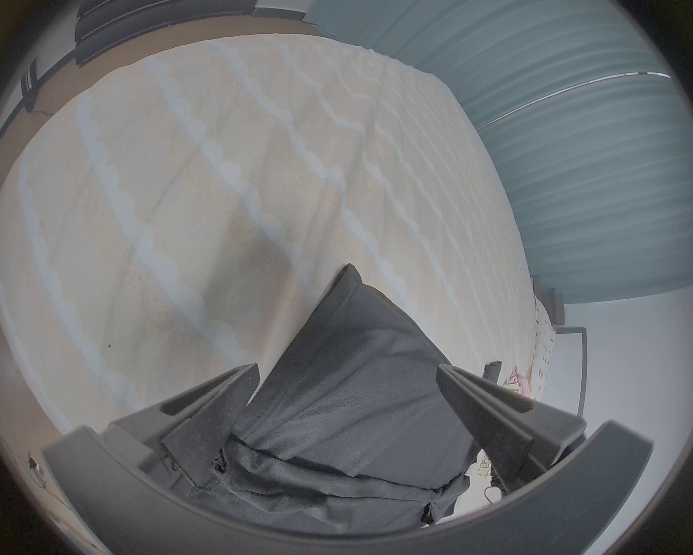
Depth-wise, which is further back, the spot at [278, 305] or the spot at [385, 365]? Tell me briefly.
The spot at [385, 365] sits farther back.
Determine whether the spot at [177, 324] or the spot at [305, 314] is closer to the camera. Tell me briefly.
The nearer one is the spot at [177, 324].
distance from camera to the spot at [395, 129]? Tell me briefly.
Looks like 25.1 cm.
Could you tell me how far apart the spot at [258, 111] and the spot at [305, 314] really are? Tell me briefly.
19.2 cm or so.
How far off is the spot at [177, 324] from the spot at [385, 365]? Tell me briefly.
Best guess: 17.1 cm.
Straight-line distance, the spot at [278, 305] to the spot at [395, 129]? Tell me briefly.
Close to 31.0 cm.
What's the distance from my viewpoint to the spot at [203, 285]? Tell me briefly.
10.4 cm.
Where along the depth axis is the spot at [258, 111], counting from the camera? Tell me briefly.
Estimated at 13.3 cm.
